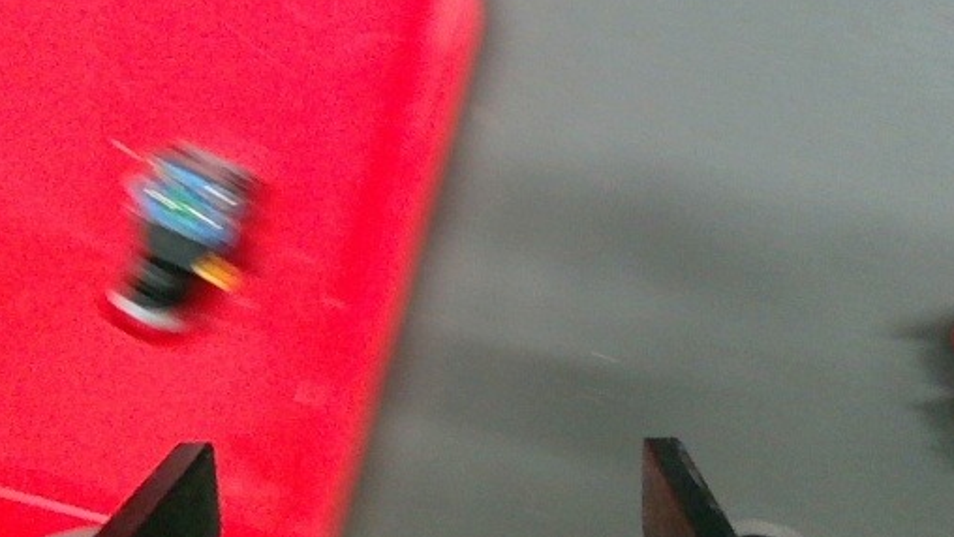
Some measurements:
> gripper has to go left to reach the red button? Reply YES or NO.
YES
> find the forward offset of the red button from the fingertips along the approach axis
4.8 inches
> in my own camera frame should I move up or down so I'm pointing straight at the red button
Up
